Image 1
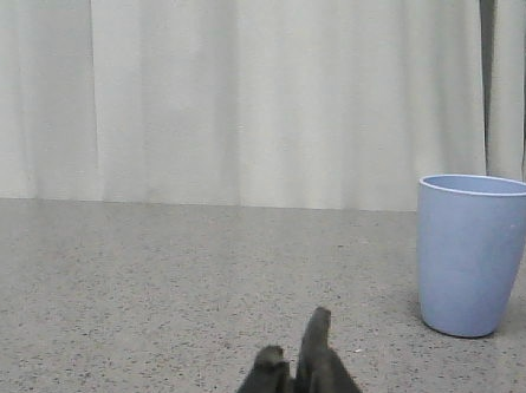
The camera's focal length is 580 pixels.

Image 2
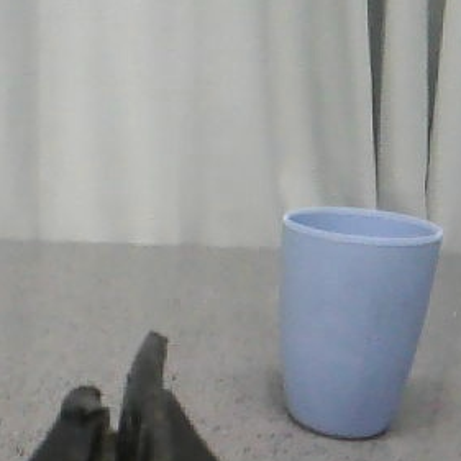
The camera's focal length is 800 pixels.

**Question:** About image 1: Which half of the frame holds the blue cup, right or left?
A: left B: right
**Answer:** B

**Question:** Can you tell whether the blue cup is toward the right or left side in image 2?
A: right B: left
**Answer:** A

